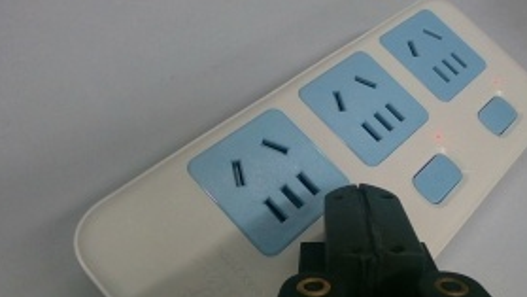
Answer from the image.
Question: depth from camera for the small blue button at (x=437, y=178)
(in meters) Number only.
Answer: 0.131

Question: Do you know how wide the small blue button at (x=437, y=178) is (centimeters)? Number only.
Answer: 1.1

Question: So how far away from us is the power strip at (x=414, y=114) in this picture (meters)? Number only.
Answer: 0.139

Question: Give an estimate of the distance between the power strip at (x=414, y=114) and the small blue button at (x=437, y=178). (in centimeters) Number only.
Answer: 2.4

